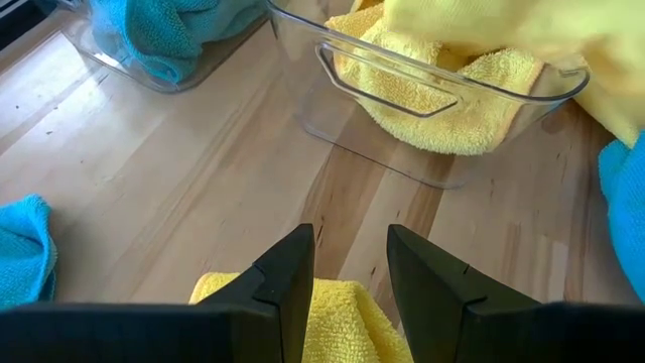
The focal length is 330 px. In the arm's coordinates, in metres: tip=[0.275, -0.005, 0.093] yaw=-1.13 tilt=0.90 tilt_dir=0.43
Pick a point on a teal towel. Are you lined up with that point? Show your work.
Teal towel: at (27, 248)
Where the gripper would land if lowered vertically: (346, 277)
Gap right in the picture ≈ -0.191 m
Gap up in the picture ≈ 0.028 m
Picture right, in the arm's axes = (cos(yaw), sin(yaw)) = (cos(-1.13), sin(-1.13)) = (0.427, -0.904)
Picture up, in the arm's axes = (-sin(yaw), cos(yaw)) = (0.904, 0.427)
Move = gap right × picture right + gap up × picture up = -0.191 × (0.427, -0.904) + 0.028 × (0.904, 0.427) = (-0.056, 0.185) m
Target = tip + move = (0.275, -0.005) + (-0.056, 0.185) = (0.219, 0.180) m
Length of the move = √((-0.056)² + 0.185²) = 0.193 m
Lined up (within 0.02 m)? 0.193 ≥ 0.02, so no
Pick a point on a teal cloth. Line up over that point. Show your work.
Teal cloth: at (151, 31)
Where the gripper would land if lowered vertically: (346, 277)
Gap right in the picture ≈ -0.133 m
Gap up in the picture ≈ 0.171 m
Picture right, in the arm's axes = (cos(yaw), sin(yaw)) = (cos(-1.13), sin(-1.13)) = (0.427, -0.904)
Picture up, in the arm's axes = (-sin(yaw), cos(yaw)) = (0.904, 0.427)
Move = gap right × picture right + gap up × picture up = -0.133 × (0.427, -0.904) + 0.171 × (0.904, 0.427) = (0.098, 0.193) m
Target = tip + move = (0.275, -0.005) + (0.098, 0.193) = (0.373, 0.188) m
Length of the move = √(0.098² + 0.193²) = 0.216 m
Already lined up (within 0.02 m)? 0.216 ≥ 0.02, so no
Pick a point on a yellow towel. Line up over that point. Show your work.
Yellow towel: at (353, 336)
Where the gripper would land if lowered vertically: (346, 277)
Gap right in the picture ≈ 0.002 m
Gap up in the picture ≈ -0.024 m
Picture right, in the arm's axes = (cos(yaw), sin(yaw)) = (cos(-1.13), sin(-1.13)) = (0.427, -0.904)
Picture up, in the arm's axes = (-sin(yaw), cos(yaw)) = (0.904, 0.427)
Move = gap right × picture right + gap up × picture up = 0.002 × (0.427, -0.904) + (-0.024) × (0.904, 0.427) = (-0.021, -0.012) m
Target = tip + move = (0.275, -0.005) + (-0.021, -0.012) = (0.254, -0.017) m
Length of the move = √((-0.021)² + (-0.012)²) = 0.024 m
Already lined up (within 0.02 m)? 0.024 ≥ 0.02, so no
